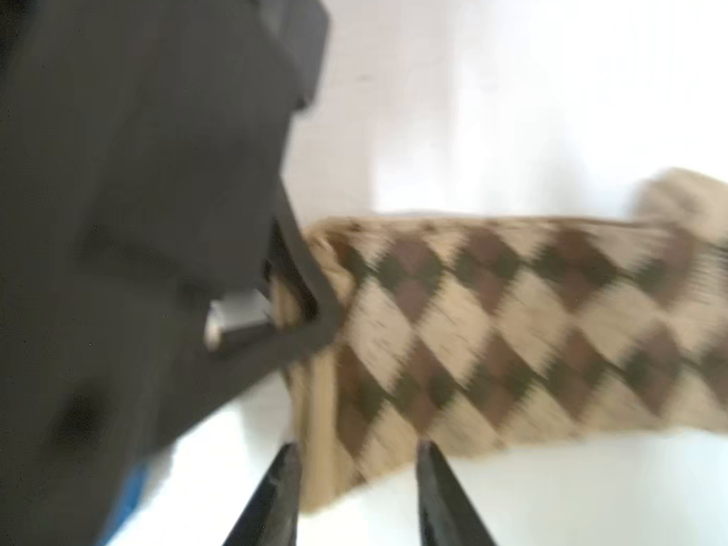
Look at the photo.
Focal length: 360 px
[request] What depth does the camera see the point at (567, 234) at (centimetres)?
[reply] Approximately 14.1 cm.
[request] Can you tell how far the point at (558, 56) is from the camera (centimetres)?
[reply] Approximately 13.8 cm.
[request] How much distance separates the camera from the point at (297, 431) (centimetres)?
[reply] Approximately 13.4 cm.
